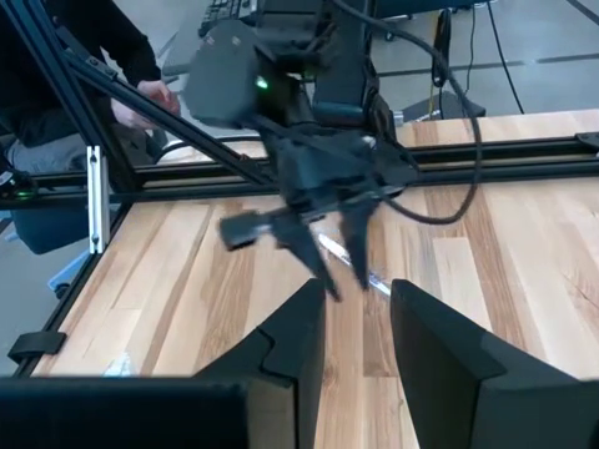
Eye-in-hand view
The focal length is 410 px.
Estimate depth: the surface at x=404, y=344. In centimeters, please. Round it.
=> 9 centimeters
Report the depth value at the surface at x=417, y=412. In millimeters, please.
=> 82 millimeters
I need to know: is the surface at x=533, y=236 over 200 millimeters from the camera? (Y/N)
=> Y
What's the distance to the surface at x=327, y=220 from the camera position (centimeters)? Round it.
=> 56 centimeters
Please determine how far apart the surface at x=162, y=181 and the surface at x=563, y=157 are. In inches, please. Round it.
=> 24 inches
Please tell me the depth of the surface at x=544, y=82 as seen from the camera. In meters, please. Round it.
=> 2.44 meters
